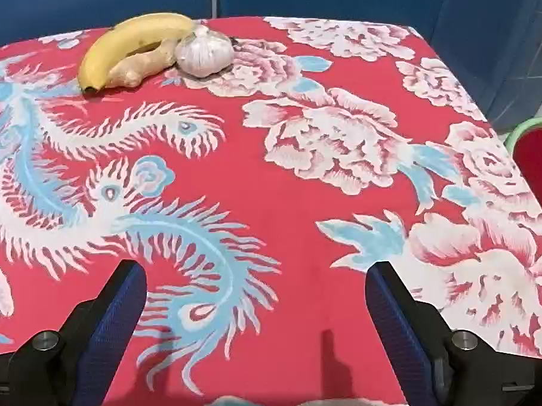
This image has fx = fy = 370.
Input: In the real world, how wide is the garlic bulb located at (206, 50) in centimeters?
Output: Roughly 5.2 centimeters.
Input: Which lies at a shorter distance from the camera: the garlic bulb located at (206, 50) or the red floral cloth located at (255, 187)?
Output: The red floral cloth.
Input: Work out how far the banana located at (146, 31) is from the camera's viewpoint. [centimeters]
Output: Roughly 34.8 centimeters.
